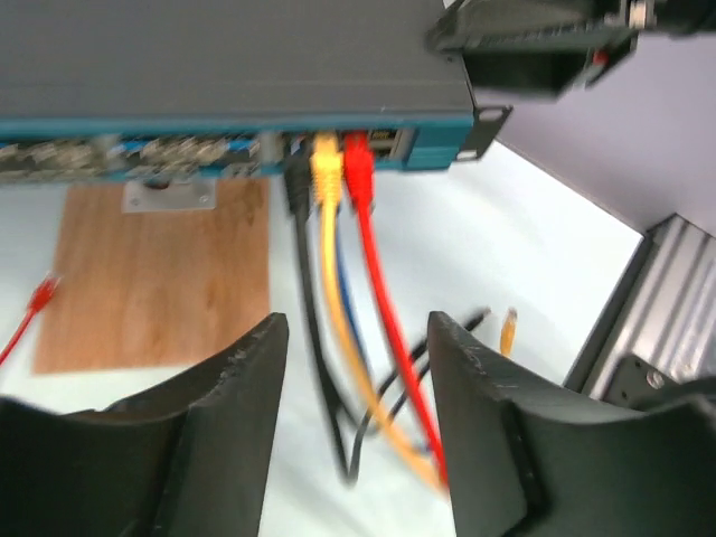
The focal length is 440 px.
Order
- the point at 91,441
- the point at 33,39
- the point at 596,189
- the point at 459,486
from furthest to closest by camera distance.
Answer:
the point at 596,189 → the point at 33,39 → the point at 459,486 → the point at 91,441

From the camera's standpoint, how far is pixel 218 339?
0.44m

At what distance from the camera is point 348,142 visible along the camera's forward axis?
0.656 ft

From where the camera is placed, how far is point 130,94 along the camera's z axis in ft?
0.59

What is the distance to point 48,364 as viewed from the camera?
16.31 inches

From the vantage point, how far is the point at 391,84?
7.83 inches

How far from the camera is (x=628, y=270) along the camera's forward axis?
53.2 centimetres

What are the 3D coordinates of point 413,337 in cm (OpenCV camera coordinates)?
(5.5, 7.0, 46.7)

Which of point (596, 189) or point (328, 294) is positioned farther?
point (596, 189)

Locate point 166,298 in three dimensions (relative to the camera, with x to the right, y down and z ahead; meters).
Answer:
(-0.201, 0.027, 0.448)

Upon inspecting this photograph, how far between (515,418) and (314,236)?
0.44 metres

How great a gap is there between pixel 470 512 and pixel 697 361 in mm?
530

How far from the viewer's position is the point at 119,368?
41.9 cm

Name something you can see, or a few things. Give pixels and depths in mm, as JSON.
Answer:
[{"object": "black plug", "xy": [295, 185], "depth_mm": 190}, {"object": "loose yellow plug", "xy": [509, 329], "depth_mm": 475}, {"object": "loose red plug", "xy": [43, 293], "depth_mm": 429}, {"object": "board", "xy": [157, 280], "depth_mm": 454}]

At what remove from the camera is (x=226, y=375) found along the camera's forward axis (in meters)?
0.09

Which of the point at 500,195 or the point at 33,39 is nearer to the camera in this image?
the point at 33,39

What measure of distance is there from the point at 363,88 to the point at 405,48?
0.112 ft

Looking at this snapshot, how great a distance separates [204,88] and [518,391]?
0.566ft
